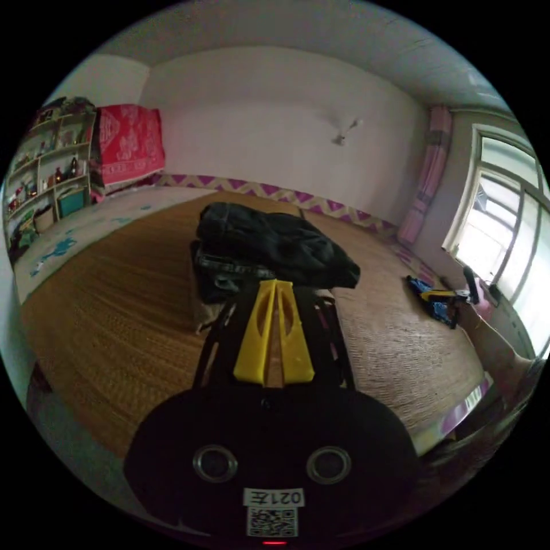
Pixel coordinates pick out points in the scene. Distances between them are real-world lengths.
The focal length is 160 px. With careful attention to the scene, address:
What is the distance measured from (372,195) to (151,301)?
2.812 m

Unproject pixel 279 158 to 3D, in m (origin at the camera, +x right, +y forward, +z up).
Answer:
(0.010, 1.927, 1.687)

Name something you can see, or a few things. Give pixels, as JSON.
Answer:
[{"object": "red patterned cloth", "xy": [129, 144]}, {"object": "window", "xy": [503, 224]}, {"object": "pink curtain", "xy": [427, 172]}]

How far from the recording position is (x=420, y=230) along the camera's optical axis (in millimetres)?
1849

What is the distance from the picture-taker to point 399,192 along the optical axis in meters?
1.928

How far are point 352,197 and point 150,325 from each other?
2.673 meters

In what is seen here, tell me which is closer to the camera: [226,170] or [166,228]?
[166,228]

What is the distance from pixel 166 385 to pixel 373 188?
290.7 centimetres

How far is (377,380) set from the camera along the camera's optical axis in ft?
1.321

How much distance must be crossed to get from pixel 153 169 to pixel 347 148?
3.076 metres

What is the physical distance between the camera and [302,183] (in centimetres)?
210.3

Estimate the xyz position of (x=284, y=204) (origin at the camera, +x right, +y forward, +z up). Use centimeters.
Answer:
(8.0, 208.8, 100.8)

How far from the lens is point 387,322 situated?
64.0 cm

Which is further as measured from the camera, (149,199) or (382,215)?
(382,215)

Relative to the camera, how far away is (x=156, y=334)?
14.48 inches

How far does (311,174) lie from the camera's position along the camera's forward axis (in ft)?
6.606

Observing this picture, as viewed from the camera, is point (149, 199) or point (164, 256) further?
point (149, 199)

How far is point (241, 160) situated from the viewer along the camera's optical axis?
1.969 meters
